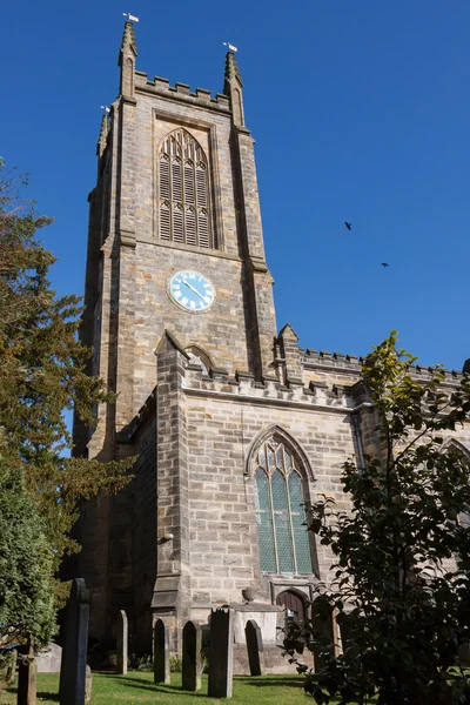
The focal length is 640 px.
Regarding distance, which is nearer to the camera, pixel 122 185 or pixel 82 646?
pixel 82 646

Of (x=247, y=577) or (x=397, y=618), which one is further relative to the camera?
(x=247, y=577)

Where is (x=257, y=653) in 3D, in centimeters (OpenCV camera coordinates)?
(37, 492, 1042)

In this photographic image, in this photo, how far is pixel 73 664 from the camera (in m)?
6.68

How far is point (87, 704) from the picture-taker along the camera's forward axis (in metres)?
7.93

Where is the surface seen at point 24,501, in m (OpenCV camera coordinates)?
(-3.01, 2.12, 9.10)

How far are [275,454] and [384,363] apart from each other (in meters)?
9.78

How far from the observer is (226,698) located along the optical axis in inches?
327

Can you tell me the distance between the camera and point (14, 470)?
9539 mm

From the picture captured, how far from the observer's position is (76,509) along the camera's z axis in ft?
51.2

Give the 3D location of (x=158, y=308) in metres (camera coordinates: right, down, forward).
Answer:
(-2.78, -1.59, 23.06)

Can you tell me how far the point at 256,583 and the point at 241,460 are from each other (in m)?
2.81

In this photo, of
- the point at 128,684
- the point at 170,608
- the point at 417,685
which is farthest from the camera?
the point at 170,608

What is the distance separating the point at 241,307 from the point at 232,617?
16.5m

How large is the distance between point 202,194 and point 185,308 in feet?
23.5

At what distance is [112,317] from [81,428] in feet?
17.2

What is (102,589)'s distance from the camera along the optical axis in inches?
677

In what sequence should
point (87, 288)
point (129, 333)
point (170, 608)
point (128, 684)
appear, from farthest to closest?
point (87, 288) → point (129, 333) → point (170, 608) → point (128, 684)

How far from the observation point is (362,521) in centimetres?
543

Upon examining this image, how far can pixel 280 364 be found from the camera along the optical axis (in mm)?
22797

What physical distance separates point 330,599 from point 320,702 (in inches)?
28.7

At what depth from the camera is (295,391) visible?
1666 centimetres

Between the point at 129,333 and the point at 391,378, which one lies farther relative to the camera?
the point at 129,333
